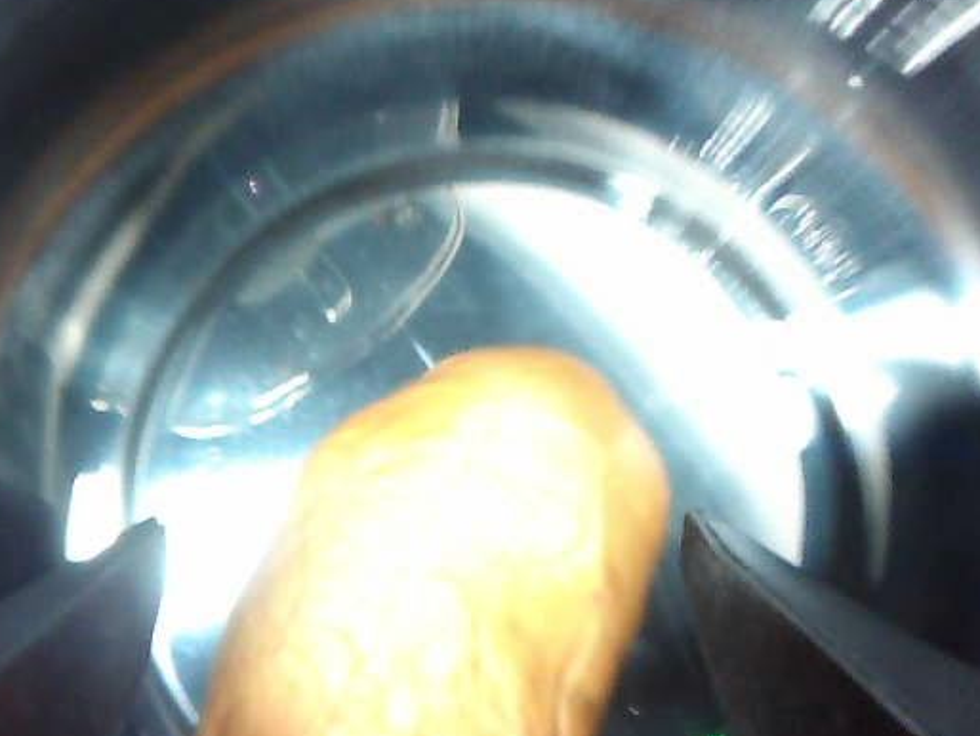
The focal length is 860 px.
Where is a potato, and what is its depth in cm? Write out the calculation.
Position in the image: (437, 618)
Opposite edges: (276, 545), (624, 651)
Size in pixels = sqrt((624 - 276)^2 + (651 - 545)^2) = 364 px
True size: about 4.2 cm
Depth = focal length * true size / size in pixels = 860 * 4.2 / 364 = 9.9 cm
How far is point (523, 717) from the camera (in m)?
0.092
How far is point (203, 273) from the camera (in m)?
0.174
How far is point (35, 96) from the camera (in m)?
0.139
